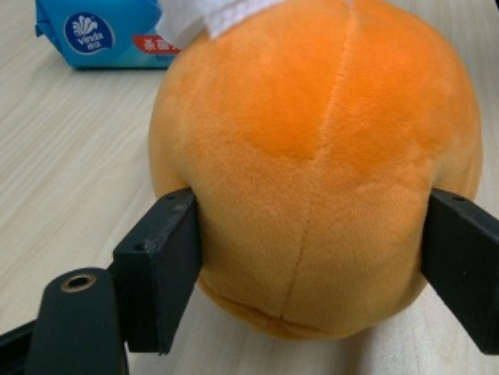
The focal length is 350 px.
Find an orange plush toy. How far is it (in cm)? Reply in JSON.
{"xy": [314, 126], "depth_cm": 7.4}
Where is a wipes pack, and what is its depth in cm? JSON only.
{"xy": [96, 27], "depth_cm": 24.0}
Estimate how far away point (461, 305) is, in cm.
7.6
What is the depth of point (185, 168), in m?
0.08
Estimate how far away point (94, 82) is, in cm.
26.3
